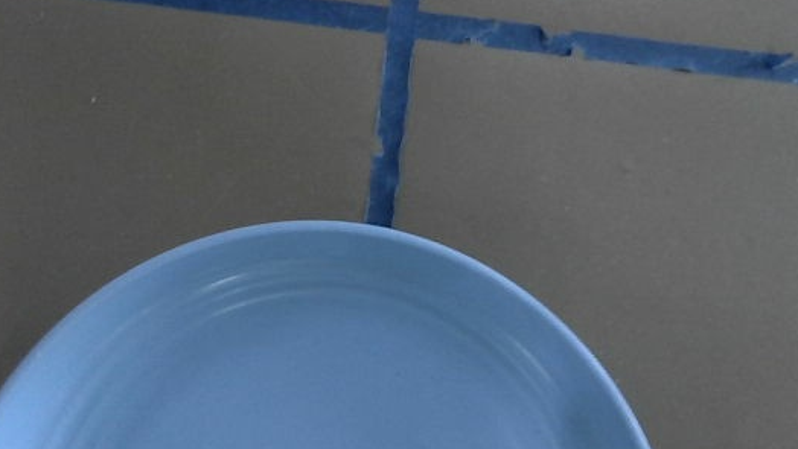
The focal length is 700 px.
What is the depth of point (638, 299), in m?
0.229
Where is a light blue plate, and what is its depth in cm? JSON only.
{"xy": [277, 385], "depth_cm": 21.8}
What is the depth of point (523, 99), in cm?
23.7
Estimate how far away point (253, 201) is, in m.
0.229
